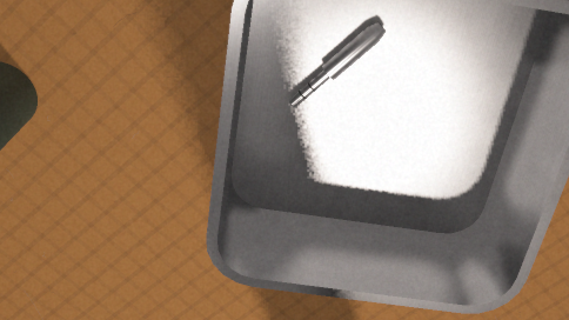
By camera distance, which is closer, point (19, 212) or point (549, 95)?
point (549, 95)

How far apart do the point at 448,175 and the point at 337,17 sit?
0.129 metres

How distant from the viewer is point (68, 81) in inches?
15.39

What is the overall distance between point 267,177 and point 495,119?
0.492 feet

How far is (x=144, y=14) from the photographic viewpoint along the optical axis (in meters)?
0.370

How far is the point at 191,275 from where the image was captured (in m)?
0.457

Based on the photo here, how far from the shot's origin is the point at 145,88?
39.1cm

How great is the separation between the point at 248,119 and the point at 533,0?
0.183 meters

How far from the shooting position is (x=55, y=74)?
389 millimetres

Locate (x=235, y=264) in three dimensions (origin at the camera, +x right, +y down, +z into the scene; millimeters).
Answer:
(-28, 59, 363)

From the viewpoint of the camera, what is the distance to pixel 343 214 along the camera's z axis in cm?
42.6

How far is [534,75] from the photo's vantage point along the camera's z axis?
1.212 ft

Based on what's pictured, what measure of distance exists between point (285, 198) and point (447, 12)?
0.157m

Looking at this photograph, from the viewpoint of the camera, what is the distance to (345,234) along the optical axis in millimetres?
412

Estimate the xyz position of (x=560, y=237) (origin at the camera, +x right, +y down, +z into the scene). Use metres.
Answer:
(0.193, 0.054, 0.433)

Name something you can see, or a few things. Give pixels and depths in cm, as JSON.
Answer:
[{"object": "bin", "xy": [401, 127], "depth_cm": 39.5}, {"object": "plug", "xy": [341, 61], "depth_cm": 36.5}]
